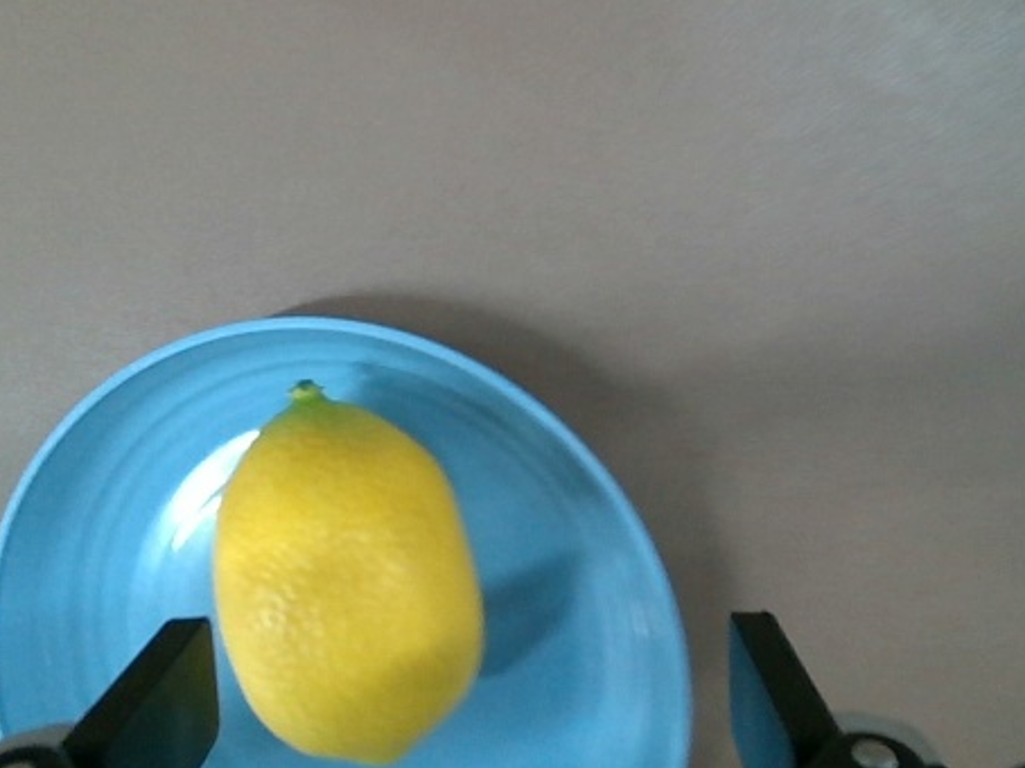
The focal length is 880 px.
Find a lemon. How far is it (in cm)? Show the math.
Pixel: (348, 583)
Edges: (296, 384), (387, 764)
Size in the image = √((387 - 296)² + (764 - 384)²) = 391 px
Real size ≈ 9.1 cm
Distance from the camera = focal length × real size / size in the image = 880 × 9.1 / 391 = 20.5 cm
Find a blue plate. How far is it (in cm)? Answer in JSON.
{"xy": [583, 669], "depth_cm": 22.7}
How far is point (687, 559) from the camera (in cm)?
23.5
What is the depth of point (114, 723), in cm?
11.5
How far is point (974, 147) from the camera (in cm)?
21.5
